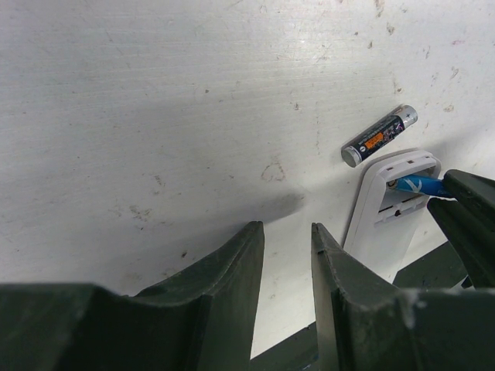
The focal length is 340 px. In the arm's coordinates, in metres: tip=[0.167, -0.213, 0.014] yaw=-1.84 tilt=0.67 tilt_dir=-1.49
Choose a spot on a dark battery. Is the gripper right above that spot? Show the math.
Dark battery: pixel (401, 119)
Going straight down, the gripper lands at: (275, 216)
Error right in the image ≈ 0.067 m
Error up in the image ≈ 0.033 m
Image right, in the arm's axes = (cos(yaw), sin(yaw)) = (cos(-1.84), sin(-1.84)) = (-0.266, -0.964)
Image up, in the arm's axes = (-sin(yaw), cos(yaw)) = (0.964, -0.266)
Move = error right × image right + error up × image up = 0.067 × (-0.266, -0.964) + 0.033 × (0.964, -0.266) = (0.014, -0.073) m
Goal = tip + move = (0.167, -0.213) + (0.014, -0.073) = (0.181, -0.286) m
Length of the move = √(0.014² + (-0.073)²) = 0.074 m
Lined up (within 0.02 m)? 0.074 ≥ 0.02, so no
